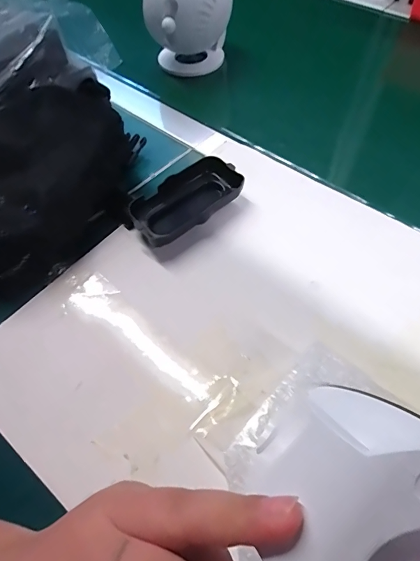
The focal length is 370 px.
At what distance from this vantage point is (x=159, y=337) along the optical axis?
0.30m

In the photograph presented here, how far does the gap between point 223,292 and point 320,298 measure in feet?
0.27

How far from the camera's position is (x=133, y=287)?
0.33 metres

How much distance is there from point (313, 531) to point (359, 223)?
0.28m

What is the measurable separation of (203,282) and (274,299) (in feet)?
0.20

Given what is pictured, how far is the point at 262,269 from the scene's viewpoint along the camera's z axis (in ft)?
1.07

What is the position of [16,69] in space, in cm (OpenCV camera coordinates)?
(-19.1, -20.7, 36.9)

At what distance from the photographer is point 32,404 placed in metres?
0.27

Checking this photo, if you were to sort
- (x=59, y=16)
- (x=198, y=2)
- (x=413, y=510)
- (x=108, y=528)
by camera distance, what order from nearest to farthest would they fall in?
(x=413, y=510)
(x=108, y=528)
(x=59, y=16)
(x=198, y=2)

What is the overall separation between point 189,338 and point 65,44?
0.35 m

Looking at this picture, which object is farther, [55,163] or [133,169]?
[133,169]

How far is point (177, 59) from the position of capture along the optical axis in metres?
0.54

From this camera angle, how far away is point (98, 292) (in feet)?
1.06

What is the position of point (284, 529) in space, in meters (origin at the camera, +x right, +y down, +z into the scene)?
(0.023, 0.077, 0.116)

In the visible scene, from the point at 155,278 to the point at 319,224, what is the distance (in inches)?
6.26

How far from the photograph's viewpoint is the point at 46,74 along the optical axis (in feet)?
1.31

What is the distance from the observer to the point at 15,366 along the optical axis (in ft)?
0.96

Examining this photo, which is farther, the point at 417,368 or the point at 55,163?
the point at 55,163

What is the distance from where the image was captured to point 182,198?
1.203ft

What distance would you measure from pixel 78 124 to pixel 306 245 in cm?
25.5

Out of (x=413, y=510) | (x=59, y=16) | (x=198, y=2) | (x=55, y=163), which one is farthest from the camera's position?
(x=198, y=2)

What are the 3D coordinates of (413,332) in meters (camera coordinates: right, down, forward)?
(0.161, 0.041, 0.296)

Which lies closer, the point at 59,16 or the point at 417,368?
the point at 417,368
